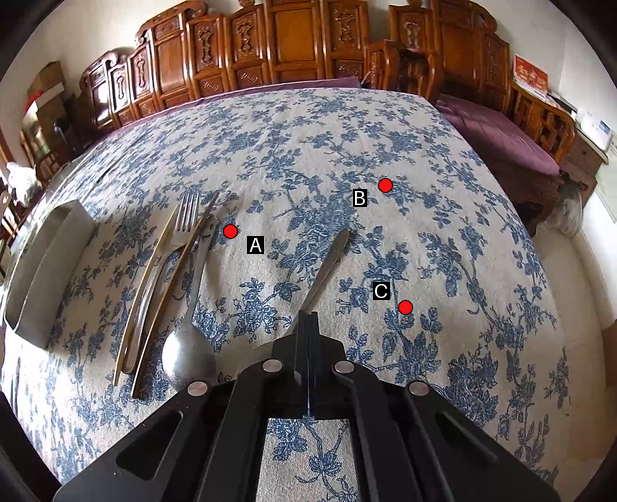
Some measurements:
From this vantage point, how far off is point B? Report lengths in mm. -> 223 mm
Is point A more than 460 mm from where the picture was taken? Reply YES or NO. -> NO
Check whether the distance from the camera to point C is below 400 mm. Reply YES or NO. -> YES
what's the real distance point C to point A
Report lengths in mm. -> 158 mm
